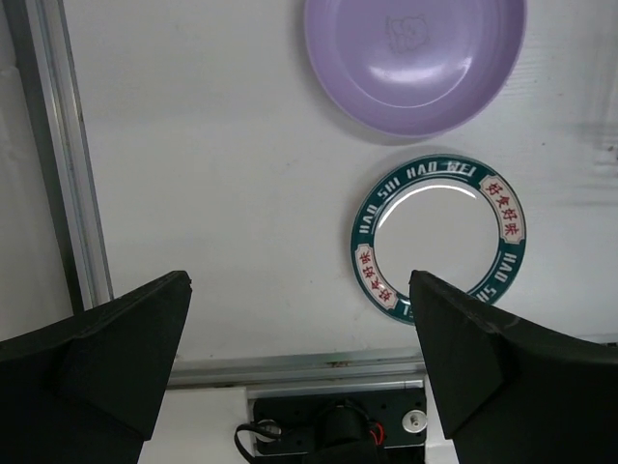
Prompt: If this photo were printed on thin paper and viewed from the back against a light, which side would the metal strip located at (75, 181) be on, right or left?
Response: right

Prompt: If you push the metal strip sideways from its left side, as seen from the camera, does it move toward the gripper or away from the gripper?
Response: toward the gripper

